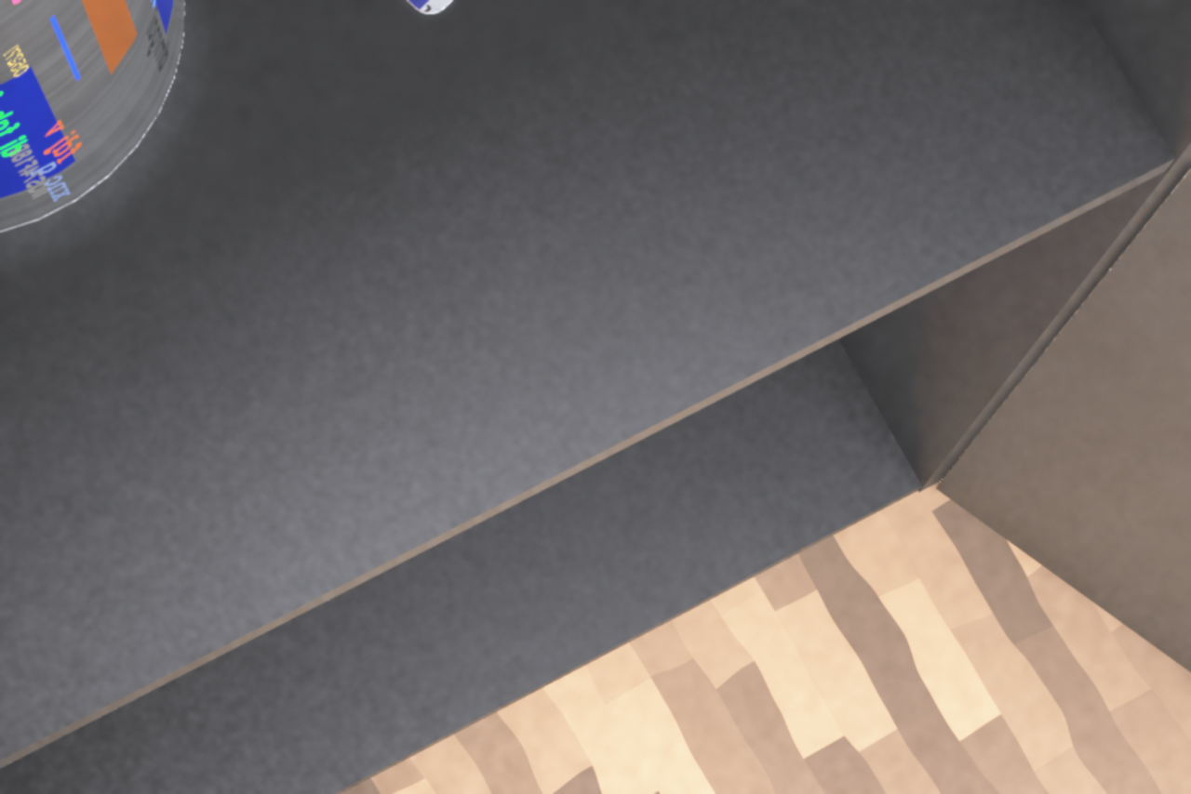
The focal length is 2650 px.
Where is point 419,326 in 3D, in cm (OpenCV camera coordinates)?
(-2.8, -1.1, 41.8)

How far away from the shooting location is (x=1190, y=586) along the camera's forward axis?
61.8 cm

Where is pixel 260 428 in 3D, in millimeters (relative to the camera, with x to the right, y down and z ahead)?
(-52, 5, 413)

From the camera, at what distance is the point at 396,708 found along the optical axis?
663 mm

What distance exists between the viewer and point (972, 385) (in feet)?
1.957

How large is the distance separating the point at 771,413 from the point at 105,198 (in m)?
0.294

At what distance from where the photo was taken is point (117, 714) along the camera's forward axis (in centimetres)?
66.0

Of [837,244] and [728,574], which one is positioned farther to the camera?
[728,574]

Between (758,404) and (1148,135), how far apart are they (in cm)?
26.3

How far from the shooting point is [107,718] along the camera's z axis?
0.660 metres

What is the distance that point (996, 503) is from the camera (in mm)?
662

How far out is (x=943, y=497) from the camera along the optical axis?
68.8 cm

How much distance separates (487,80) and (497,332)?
0.042m

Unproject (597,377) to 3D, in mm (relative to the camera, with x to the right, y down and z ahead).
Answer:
(0, -3, 417)

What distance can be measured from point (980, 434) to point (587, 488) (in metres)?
0.108

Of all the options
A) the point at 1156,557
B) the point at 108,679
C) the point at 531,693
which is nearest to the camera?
the point at 108,679

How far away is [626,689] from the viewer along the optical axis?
67.3 cm

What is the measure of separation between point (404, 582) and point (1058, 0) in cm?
28.9

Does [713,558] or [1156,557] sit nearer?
[1156,557]

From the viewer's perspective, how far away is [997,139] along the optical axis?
42.9 cm

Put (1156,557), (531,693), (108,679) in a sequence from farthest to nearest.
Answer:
(531,693)
(1156,557)
(108,679)

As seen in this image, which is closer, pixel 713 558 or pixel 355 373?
pixel 355 373

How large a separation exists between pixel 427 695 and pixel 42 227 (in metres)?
0.269
